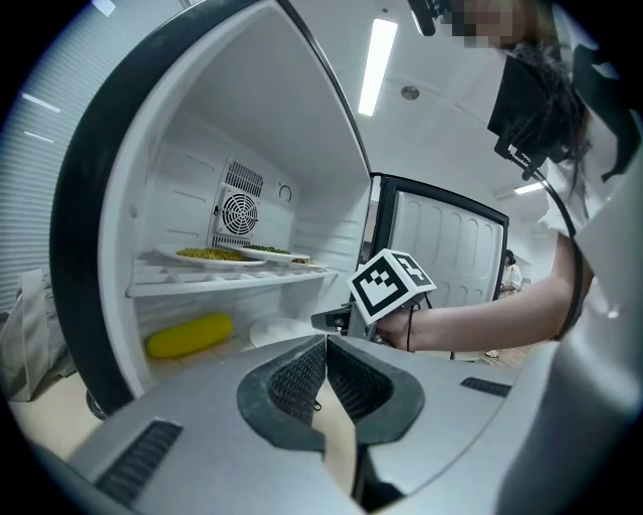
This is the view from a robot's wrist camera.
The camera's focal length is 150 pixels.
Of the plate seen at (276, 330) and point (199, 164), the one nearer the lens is point (199, 164).
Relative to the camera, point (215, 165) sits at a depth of 8.3 inches.
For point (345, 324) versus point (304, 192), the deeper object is point (304, 192).
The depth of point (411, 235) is 12.9 inches.
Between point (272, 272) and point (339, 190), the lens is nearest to point (272, 272).
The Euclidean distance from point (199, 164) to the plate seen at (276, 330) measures 14.7 inches.
